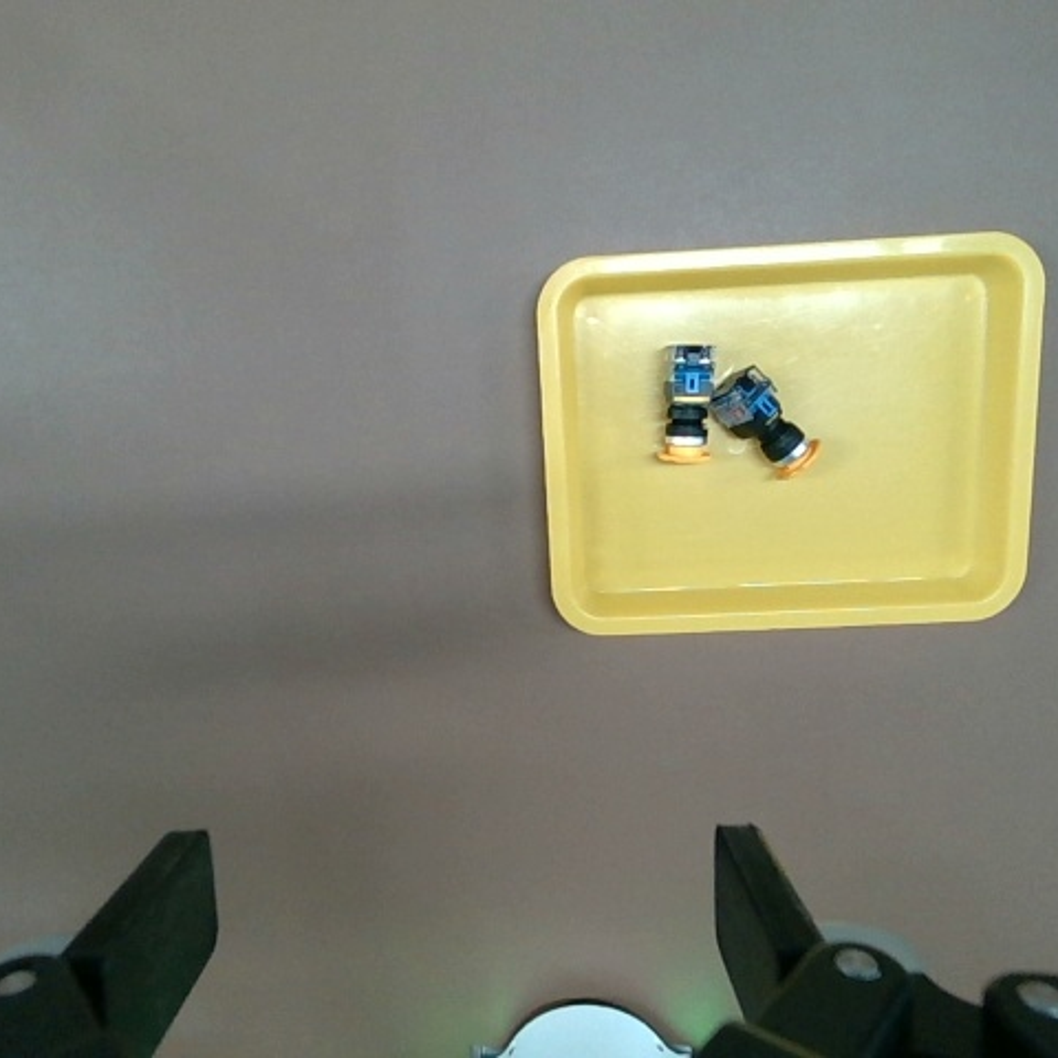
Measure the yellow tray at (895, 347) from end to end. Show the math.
Actual size ~ 33.3 cm
Opposite edges: (546, 445), (1035, 424)
Size in the image = sqrt((1035 - 546)**2 + (445 - 424)**2) = 489 px
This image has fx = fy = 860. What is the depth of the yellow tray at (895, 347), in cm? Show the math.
Depth = focal length * actual size / size in the image = 860 * 33.3 / 489 = 58.6 cm
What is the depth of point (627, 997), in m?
0.712
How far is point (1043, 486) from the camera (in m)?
0.603
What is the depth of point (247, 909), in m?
0.716
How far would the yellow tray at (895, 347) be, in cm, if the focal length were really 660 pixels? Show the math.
Depth = focal length * actual size / size in the image = 660 * 33.3 / 489 = 44.9 cm
